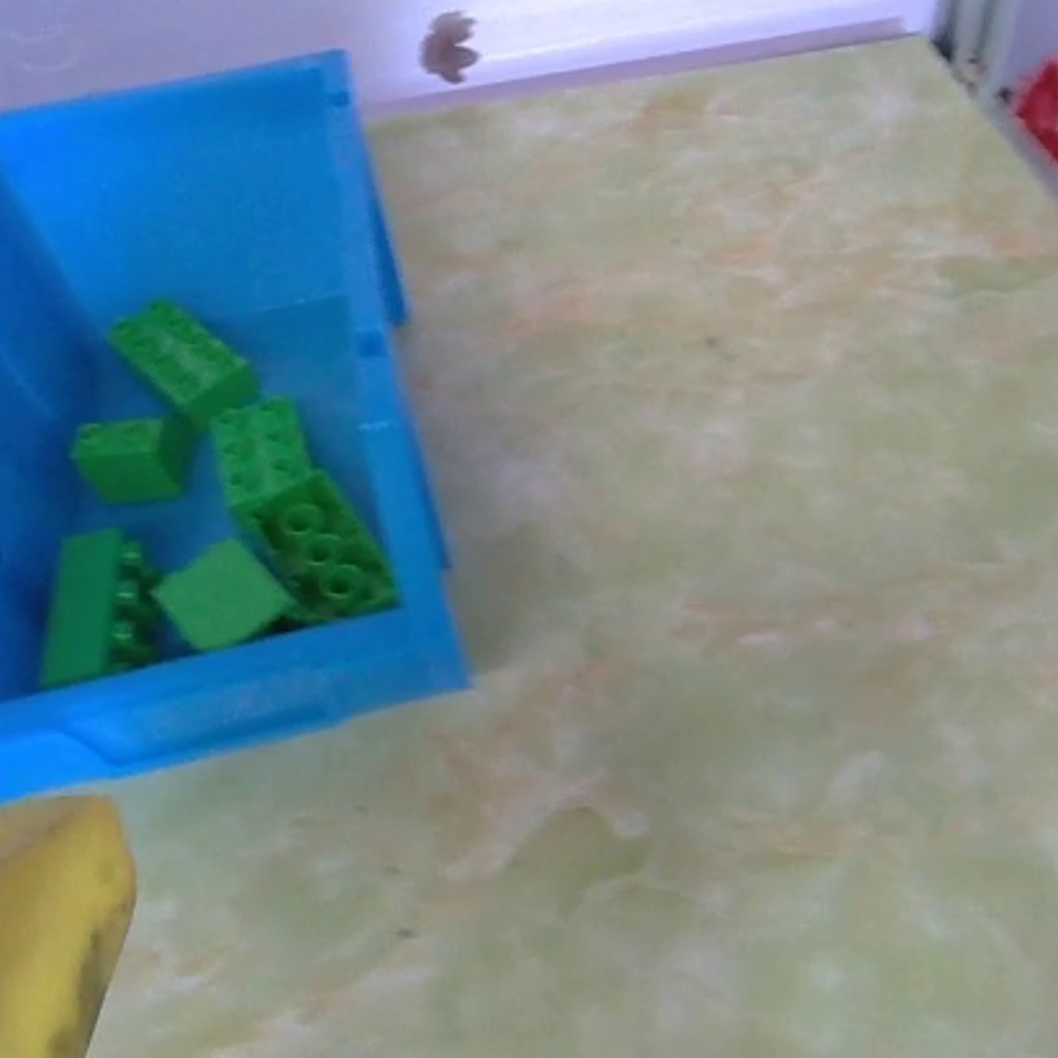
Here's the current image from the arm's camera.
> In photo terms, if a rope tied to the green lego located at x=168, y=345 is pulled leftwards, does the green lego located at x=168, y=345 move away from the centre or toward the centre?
Away from the centre
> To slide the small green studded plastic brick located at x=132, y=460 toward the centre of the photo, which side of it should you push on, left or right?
Left
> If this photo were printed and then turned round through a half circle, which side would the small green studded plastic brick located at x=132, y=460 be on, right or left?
Right
